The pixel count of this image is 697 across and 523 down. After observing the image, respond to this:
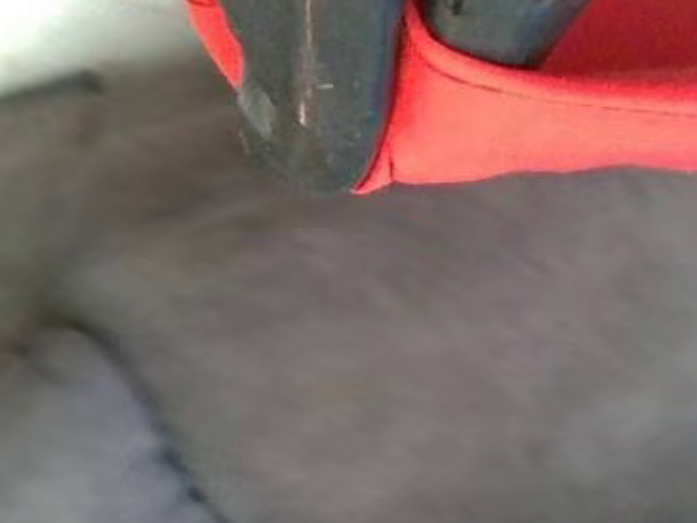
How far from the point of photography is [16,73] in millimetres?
772

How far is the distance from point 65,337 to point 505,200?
0.268 metres

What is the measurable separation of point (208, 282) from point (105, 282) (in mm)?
61

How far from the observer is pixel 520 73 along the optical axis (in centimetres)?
6.4

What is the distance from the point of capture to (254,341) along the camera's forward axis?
0.459 metres

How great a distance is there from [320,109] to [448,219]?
0.392 meters

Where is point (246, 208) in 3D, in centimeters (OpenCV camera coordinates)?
(-6.3, -3.3, 46.3)

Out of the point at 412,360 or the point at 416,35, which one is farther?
the point at 412,360

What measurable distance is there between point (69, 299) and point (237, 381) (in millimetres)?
111

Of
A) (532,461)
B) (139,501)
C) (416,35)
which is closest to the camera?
(416,35)

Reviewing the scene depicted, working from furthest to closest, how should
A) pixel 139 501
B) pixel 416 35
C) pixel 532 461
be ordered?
pixel 532 461
pixel 139 501
pixel 416 35

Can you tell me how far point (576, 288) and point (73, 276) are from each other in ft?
1.013

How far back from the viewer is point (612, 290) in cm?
46.9

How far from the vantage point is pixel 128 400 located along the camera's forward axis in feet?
1.466

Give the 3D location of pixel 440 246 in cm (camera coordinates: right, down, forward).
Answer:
(5.6, -0.9, 45.4)

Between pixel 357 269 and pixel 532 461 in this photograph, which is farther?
pixel 532 461

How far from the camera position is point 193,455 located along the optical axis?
501mm

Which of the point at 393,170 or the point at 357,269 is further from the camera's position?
the point at 357,269

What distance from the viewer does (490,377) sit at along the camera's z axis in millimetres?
484

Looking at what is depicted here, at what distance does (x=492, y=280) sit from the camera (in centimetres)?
45.9

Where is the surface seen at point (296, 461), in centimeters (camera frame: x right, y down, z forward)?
(-3.5, 13.2, 50.7)

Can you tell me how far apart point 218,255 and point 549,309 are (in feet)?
0.678

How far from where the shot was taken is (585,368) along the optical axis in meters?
0.491
